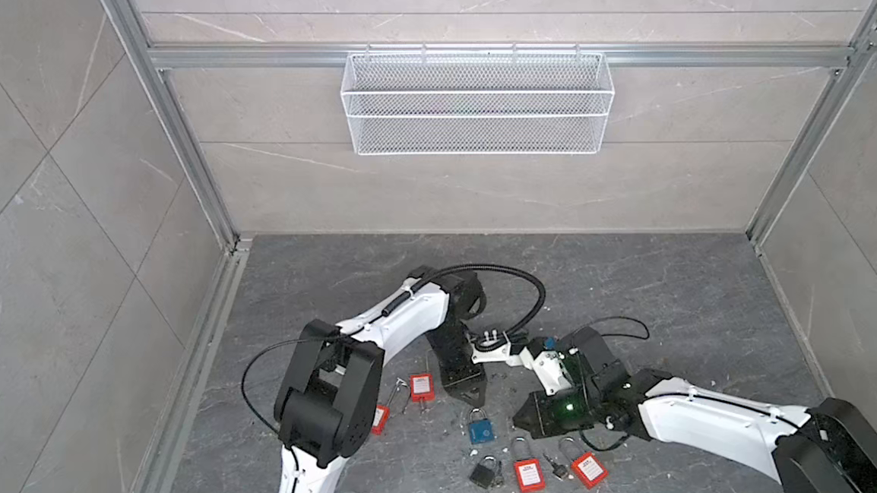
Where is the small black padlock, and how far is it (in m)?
(483, 473), 0.892 m
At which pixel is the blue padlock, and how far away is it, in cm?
(482, 430), 93.0 cm
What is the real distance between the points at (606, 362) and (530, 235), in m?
0.553
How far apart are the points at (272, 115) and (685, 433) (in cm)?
88.8
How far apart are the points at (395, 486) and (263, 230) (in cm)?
68.4
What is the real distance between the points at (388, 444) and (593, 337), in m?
0.410
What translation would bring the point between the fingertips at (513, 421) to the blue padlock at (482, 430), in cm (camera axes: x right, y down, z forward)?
-4.9, 2.6, 4.4
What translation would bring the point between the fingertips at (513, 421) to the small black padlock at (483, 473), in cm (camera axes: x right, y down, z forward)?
-4.7, 8.6, 0.6
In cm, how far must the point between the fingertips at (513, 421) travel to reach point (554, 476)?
11.1
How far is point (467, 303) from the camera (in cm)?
80.2
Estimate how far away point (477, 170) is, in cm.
113.6
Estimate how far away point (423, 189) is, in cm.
118.5
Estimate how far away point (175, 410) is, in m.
1.020
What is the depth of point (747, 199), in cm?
121.3
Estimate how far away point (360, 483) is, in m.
0.886
